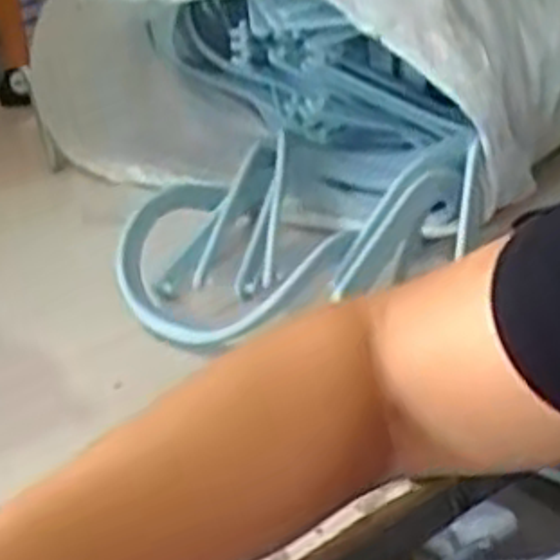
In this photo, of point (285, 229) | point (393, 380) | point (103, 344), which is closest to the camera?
point (393, 380)

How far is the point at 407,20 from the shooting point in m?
0.773

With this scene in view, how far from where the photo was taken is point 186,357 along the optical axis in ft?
2.383

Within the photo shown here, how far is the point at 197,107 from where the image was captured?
3.323 feet

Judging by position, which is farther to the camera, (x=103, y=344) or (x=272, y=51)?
(x=272, y=51)

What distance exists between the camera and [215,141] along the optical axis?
1.008 meters

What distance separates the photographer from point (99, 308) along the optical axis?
0.806 m

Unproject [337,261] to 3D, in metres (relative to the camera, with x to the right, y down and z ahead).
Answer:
(0.039, -0.012, 0.729)

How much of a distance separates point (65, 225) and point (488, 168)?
0.404 meters

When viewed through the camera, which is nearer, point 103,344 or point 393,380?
point 393,380

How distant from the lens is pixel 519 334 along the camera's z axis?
0.337 meters

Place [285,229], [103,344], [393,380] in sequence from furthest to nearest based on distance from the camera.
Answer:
1. [285,229]
2. [103,344]
3. [393,380]

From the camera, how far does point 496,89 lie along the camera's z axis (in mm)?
772

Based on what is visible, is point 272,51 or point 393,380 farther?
point 272,51

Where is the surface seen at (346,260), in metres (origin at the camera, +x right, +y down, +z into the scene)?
(0.045, -0.013, 0.729)

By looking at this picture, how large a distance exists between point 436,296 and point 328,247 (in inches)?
12.89

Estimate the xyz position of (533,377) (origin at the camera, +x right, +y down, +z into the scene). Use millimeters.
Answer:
(79, 31, 334)

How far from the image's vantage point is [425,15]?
2.544 feet

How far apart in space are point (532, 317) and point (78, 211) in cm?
72.2

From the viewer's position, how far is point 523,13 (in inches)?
32.63

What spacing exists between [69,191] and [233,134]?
166mm

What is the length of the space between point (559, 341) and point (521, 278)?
0.079 ft

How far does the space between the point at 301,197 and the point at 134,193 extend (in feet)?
0.618
